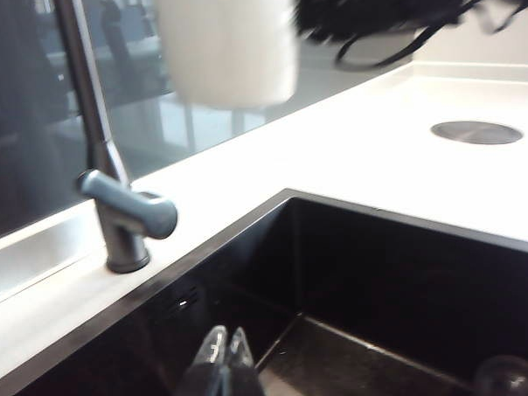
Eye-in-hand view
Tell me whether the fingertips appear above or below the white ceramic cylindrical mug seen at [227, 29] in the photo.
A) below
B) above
A)
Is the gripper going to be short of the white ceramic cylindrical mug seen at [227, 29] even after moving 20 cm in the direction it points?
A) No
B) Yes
A)
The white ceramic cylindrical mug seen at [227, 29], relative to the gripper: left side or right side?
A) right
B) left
B)
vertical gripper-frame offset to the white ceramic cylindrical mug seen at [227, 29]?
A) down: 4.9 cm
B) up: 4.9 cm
B)
